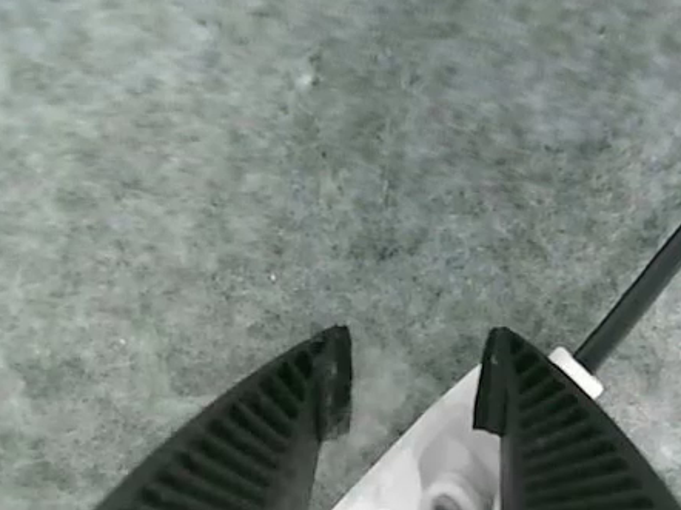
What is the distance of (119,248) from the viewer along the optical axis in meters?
0.143

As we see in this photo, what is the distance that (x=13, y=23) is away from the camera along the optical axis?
131 millimetres

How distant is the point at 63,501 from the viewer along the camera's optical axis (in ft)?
0.524

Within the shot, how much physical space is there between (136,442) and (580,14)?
4.94 inches

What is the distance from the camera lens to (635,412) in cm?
15.1

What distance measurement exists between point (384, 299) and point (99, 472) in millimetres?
73

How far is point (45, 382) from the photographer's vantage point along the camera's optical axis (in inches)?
5.95

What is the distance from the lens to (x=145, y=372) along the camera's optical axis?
0.493 ft

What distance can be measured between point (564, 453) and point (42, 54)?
0.113 m

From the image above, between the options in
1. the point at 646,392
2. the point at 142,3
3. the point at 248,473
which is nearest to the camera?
the point at 248,473

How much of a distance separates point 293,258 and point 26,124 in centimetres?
5.6

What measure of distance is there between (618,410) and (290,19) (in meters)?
0.107

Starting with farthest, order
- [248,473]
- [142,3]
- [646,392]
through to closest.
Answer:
[646,392], [142,3], [248,473]

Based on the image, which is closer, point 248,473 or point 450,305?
point 248,473

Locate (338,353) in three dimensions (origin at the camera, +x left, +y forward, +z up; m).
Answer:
(0.000, 0.123, -0.017)

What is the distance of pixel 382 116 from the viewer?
134 millimetres

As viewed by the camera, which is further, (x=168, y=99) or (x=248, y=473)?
(x=168, y=99)

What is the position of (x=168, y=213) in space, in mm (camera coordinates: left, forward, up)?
(34, 140, 8)

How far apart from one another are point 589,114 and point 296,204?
60mm

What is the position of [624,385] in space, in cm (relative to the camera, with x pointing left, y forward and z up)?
(-6.2, 14.9, -2.8)

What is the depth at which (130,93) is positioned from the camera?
13.4 cm

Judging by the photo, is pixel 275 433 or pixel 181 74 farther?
pixel 181 74

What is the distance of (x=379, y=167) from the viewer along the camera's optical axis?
0.448ft
